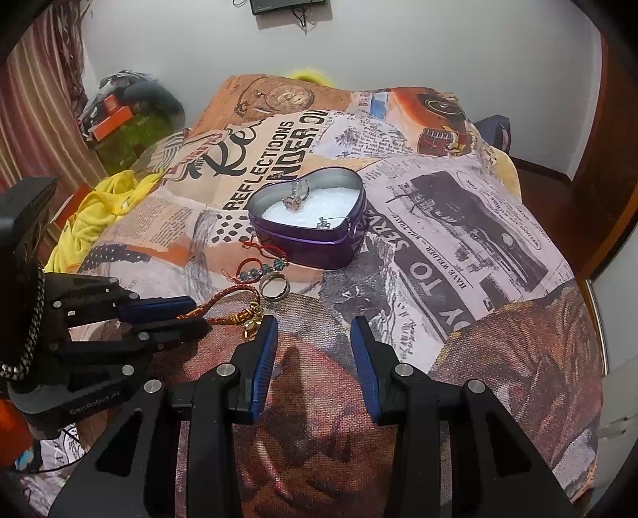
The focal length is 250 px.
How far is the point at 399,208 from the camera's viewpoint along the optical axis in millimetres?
220

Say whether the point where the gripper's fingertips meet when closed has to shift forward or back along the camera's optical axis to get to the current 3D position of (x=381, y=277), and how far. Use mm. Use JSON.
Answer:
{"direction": "forward", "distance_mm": 35}

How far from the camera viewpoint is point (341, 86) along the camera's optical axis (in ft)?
3.737

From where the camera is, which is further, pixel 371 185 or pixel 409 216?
pixel 371 185

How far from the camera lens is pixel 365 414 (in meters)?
0.110

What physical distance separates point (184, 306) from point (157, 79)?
6.210 ft

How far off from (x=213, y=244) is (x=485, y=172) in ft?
1.256

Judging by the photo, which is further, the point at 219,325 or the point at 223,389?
the point at 219,325

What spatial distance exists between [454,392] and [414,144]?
1.217 feet

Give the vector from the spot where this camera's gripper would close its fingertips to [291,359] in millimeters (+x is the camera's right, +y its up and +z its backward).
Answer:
(-13, -21, -11)

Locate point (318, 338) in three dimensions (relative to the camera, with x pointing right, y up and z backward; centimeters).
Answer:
(0.5, -4.6, -14.8)

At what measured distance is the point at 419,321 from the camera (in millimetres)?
137

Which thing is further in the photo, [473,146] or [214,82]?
[214,82]

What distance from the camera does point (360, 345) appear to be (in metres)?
0.099

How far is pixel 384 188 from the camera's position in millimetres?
237

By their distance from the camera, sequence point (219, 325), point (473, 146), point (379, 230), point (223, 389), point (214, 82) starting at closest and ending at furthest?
point (223, 389) < point (219, 325) < point (379, 230) < point (473, 146) < point (214, 82)

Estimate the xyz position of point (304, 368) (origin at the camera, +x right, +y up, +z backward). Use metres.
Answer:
(-0.004, -0.061, -0.135)

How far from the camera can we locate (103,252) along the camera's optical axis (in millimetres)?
201

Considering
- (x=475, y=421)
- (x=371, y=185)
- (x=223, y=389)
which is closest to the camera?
(x=475, y=421)

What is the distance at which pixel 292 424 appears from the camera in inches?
4.36

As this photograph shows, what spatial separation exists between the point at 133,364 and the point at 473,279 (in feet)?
0.718

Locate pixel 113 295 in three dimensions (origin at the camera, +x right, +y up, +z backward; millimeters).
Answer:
(-137, -22, -130)

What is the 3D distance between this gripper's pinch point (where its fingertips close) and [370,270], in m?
0.065

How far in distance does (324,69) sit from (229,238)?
136.7 cm

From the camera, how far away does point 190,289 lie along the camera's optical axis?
0.179 meters

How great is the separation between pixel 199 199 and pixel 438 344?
0.930 ft

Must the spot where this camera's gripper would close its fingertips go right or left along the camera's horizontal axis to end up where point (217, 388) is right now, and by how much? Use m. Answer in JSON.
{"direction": "left", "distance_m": 0.031}
